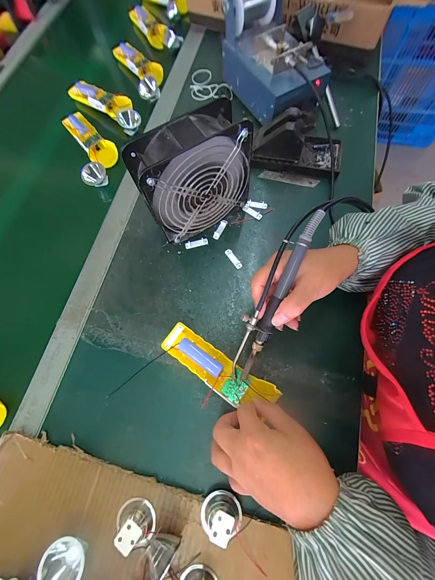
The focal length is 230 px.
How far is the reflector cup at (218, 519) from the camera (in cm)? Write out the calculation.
Endpoints: (223, 489), (223, 549)
Actual size ≈ 6.4 cm
Size in the image = 549 - 489 = 60 px
Depth = focal length × actual size / size in the image = 230 × 6.4 / 60 = 24.5 cm
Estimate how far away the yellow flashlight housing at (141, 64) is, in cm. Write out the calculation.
Endpoints: (112, 48), (162, 81)
Actual size ≈ 13.5 cm
Size in the image = √((162 - 112)² + (81 - 48)²) = 60 px
Depth = focal length × actual size / size in the image = 230 × 13.5 / 60 = 51.8 cm
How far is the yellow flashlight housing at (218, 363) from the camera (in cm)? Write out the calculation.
Endpoints: (170, 331), (275, 402)
Actual size ≈ 16.3 cm
Size in the image = √((275 - 170)² + (402 - 331)²) = 127 px
Depth = focal length × actual size / size in the image = 230 × 16.3 / 127 = 29.5 cm
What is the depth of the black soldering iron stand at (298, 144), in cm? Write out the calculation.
Endpoints: (252, 145), (341, 145)
Actual size ≈ 15.0 cm
Size in the image = 341 - 252 = 89 px
Depth = focal length × actual size / size in the image = 230 × 15.0 / 89 = 38.8 cm
